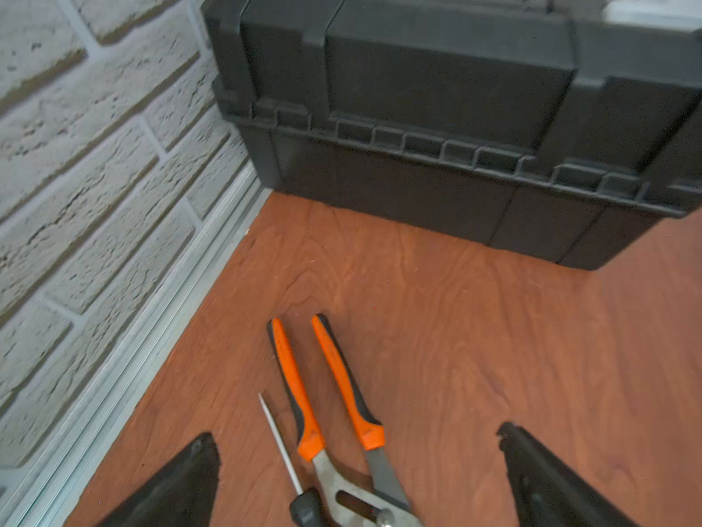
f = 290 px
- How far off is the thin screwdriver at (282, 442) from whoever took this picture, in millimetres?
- Approx. 233 mm.
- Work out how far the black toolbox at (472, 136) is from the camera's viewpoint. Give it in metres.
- Approx. 0.229 m.
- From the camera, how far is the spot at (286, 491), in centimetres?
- Approx. 22.0 cm.
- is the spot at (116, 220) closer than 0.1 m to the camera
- No.
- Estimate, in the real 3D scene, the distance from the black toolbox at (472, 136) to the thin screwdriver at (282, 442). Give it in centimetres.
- Approx. 27.0 cm.
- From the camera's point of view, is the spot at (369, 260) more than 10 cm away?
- Yes.
